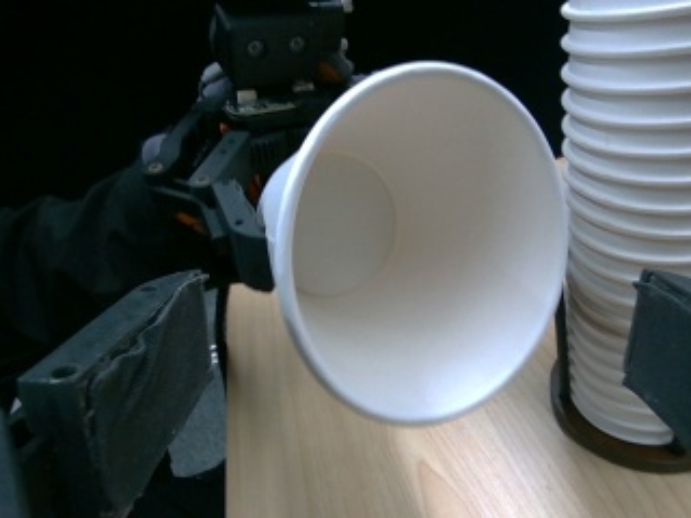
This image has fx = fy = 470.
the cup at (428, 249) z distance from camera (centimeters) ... 18.3
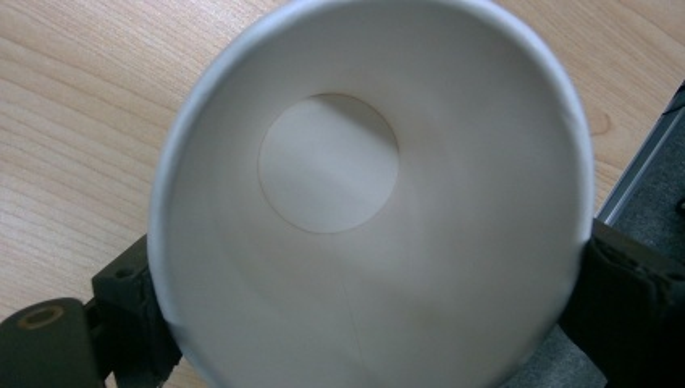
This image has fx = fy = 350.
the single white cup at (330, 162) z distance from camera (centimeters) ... 14.4
